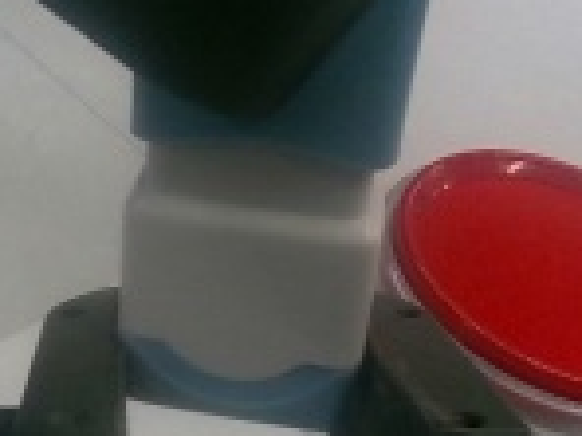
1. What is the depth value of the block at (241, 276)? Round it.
3 inches
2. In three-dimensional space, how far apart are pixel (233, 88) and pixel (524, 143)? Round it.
8 inches
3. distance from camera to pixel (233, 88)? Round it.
3 inches
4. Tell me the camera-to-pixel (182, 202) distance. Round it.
3 inches
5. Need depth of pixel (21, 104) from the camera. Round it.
9 inches
